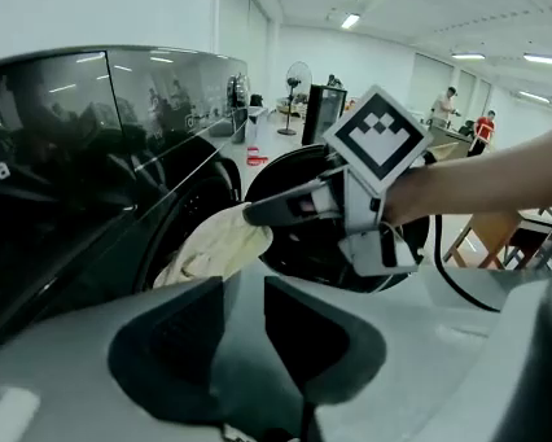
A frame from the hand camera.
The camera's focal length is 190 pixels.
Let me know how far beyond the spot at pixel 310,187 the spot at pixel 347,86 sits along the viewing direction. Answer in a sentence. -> The range offset of the spot at pixel 347,86 beyond the spot at pixel 310,187 is 408.4 centimeters.
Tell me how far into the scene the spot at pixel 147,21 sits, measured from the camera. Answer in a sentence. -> The spot at pixel 147,21 is at a depth of 55.3 centimeters.
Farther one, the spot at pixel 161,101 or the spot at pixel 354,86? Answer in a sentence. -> Of the spot at pixel 161,101 and the spot at pixel 354,86, the camera is farther from the spot at pixel 354,86.
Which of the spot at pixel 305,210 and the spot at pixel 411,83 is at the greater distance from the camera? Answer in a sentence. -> Of the spot at pixel 305,210 and the spot at pixel 411,83, the one sitting further away is the spot at pixel 411,83.
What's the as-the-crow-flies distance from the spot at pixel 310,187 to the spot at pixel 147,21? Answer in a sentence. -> The spot at pixel 310,187 and the spot at pixel 147,21 sit about 128.8 centimeters from each other.
